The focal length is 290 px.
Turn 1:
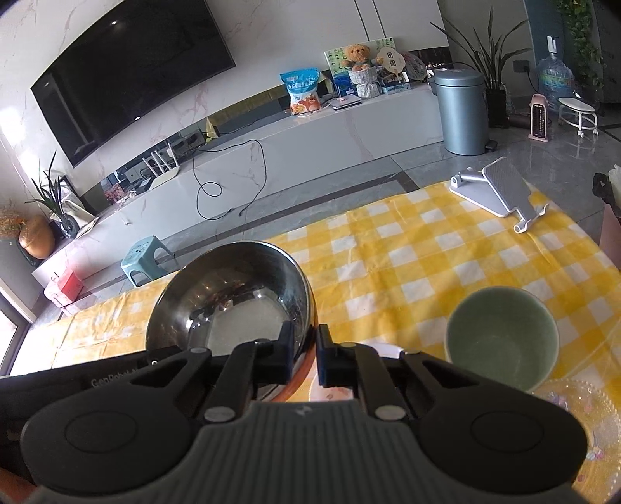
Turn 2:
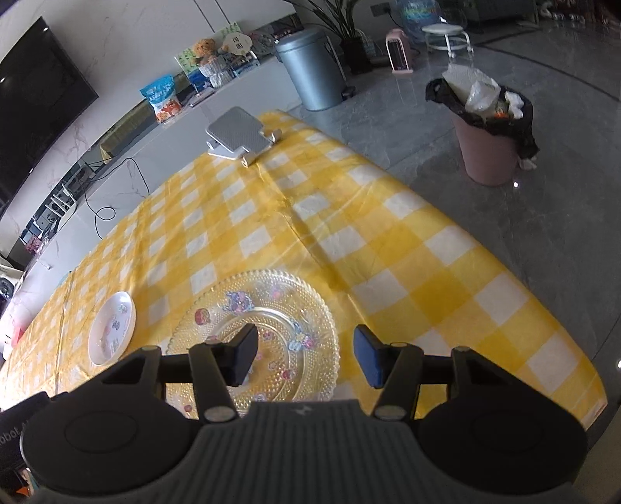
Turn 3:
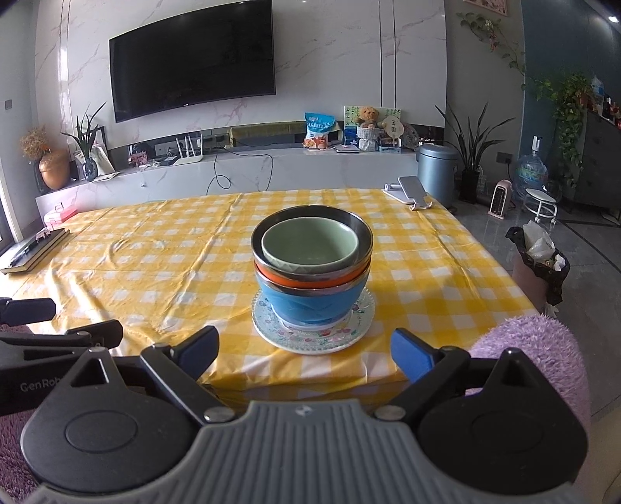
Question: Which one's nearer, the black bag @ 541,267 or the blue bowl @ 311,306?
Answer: the blue bowl

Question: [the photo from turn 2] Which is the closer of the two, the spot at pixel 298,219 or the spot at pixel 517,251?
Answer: the spot at pixel 298,219

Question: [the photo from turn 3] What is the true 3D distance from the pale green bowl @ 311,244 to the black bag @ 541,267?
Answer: ~84.1 cm

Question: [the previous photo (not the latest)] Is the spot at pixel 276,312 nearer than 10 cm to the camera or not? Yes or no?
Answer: no

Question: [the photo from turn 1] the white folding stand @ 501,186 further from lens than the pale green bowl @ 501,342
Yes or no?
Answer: yes

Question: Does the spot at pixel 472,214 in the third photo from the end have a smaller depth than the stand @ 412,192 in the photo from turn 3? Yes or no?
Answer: yes

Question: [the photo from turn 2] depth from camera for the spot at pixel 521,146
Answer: ~51.7 cm

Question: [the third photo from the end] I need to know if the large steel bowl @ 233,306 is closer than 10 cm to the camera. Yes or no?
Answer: no

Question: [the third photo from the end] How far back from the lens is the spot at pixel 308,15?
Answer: ~107.3 cm

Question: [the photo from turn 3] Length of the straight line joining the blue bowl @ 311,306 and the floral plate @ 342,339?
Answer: ~5.9 cm

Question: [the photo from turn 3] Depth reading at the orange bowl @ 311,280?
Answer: ~25.9 cm

